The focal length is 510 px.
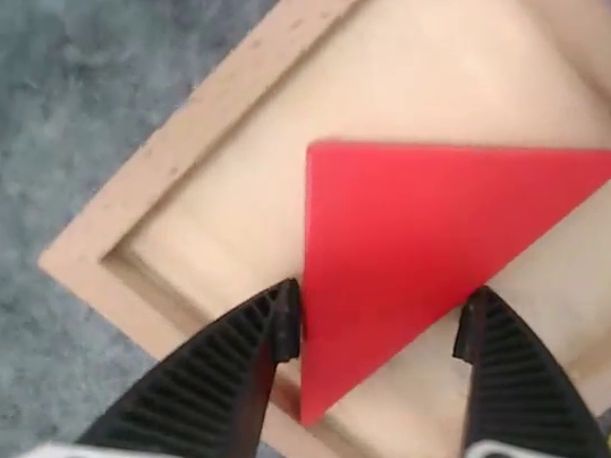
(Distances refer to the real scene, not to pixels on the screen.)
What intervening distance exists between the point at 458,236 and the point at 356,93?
41 millimetres

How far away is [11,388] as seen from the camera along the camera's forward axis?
0.137 metres

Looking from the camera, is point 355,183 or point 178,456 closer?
point 178,456

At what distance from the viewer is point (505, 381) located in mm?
92

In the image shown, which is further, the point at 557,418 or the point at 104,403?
the point at 104,403

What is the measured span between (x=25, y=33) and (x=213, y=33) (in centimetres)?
4.0

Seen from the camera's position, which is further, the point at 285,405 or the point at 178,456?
the point at 285,405

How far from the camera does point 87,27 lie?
114 millimetres

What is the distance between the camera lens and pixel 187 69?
0.116 meters

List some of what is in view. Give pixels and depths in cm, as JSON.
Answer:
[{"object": "tray", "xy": [186, 136], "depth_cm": 11.8}, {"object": "red triangle", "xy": [414, 227], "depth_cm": 11.9}]

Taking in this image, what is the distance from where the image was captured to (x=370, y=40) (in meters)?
0.115

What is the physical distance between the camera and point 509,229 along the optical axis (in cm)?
12.0

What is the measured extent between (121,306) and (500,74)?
0.106m

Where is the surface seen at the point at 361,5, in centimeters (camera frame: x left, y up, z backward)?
(-1.2, 5.0, -11.3)

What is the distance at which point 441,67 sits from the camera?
117 mm

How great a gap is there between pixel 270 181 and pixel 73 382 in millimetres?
73

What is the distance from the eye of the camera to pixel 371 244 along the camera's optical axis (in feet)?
0.394

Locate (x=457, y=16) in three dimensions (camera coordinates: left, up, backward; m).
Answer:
(-0.034, 0.048, -0.114)
